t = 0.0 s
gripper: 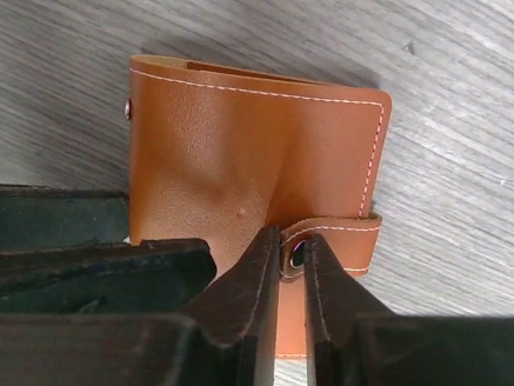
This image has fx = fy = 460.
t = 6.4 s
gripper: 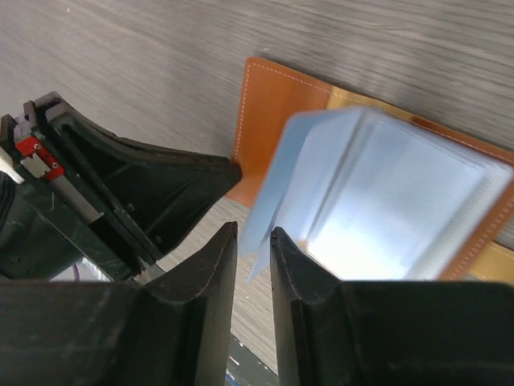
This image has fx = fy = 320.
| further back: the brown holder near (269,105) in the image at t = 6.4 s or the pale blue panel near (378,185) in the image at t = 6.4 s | brown holder |
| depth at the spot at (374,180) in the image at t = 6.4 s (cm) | 17 |
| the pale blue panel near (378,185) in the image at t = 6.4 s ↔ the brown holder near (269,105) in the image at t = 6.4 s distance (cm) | 8 |
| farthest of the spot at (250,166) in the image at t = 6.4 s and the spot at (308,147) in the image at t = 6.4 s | spot at (250,166) in the image at t = 6.4 s |
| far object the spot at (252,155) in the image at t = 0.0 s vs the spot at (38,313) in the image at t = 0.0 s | spot at (252,155) in the image at t = 0.0 s |
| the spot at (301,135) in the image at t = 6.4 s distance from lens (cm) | 19 |
